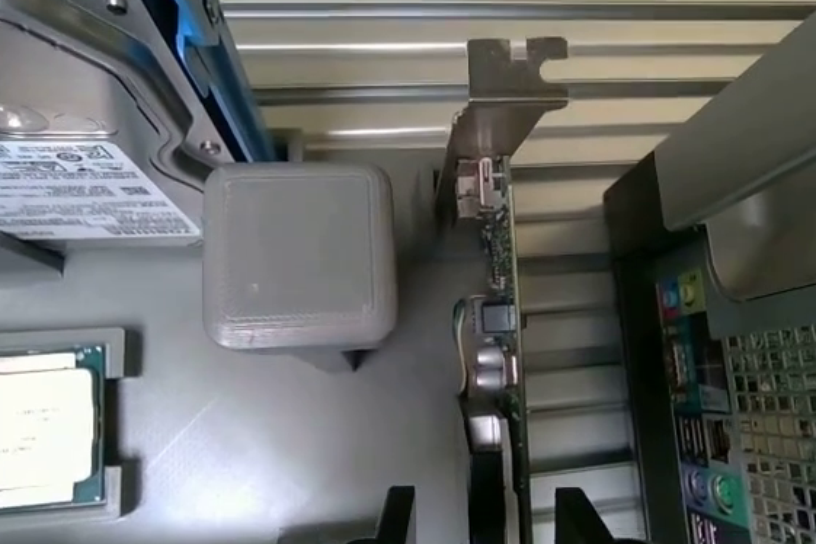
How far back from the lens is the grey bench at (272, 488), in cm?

Roughly 20.8 centimeters from the viewpoint.

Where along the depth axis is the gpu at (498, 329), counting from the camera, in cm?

The depth is 14.9 centimeters.

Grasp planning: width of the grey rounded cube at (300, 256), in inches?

My estimate is 1.1 inches.

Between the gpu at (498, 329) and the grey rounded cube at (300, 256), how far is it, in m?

They're about 0.075 meters apart.

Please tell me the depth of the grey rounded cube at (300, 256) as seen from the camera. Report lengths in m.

It's roughly 0.084 meters from the lens.

